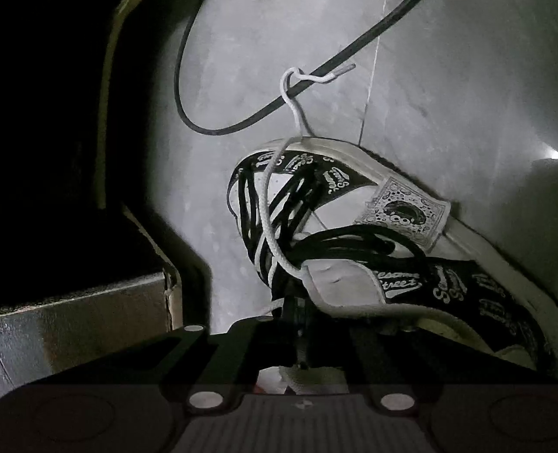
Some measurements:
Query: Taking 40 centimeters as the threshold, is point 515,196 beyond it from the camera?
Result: No.
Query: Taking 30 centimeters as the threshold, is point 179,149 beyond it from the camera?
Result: Yes.
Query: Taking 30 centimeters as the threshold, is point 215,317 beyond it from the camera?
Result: Yes.
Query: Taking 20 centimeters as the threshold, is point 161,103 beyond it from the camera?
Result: Yes.
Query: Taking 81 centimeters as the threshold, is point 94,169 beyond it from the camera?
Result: No.
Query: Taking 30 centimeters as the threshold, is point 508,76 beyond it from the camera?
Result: No.
